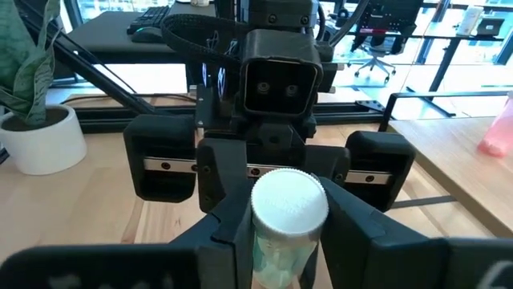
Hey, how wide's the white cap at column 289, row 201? 2.5 cm
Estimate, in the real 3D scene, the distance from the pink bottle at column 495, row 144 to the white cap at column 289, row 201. 27.2 cm
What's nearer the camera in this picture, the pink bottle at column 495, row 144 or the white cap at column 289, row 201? the white cap
